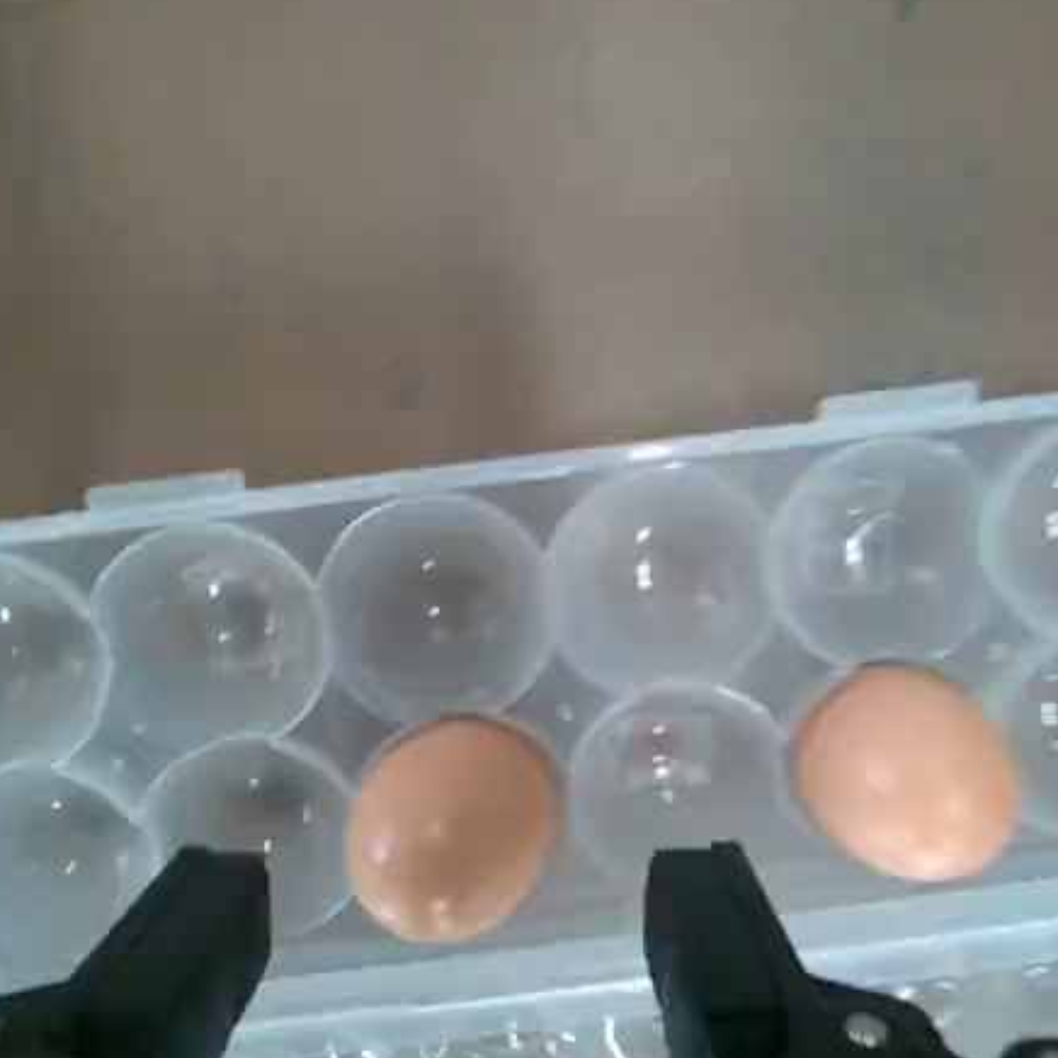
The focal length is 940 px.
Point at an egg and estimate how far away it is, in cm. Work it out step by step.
Location: (908, 770)
Opposite edges: (840, 847), (979, 708)
Apparent span = √((979 − 840)² + (847 − 708)²) = 197 px
Real span ≈ 4.1 cm
Distance = focal length × real span / apparent span = 940 × 4.1 / 197 = 19.6 cm
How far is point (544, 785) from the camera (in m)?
0.201
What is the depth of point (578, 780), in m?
0.212
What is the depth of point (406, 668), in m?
0.207
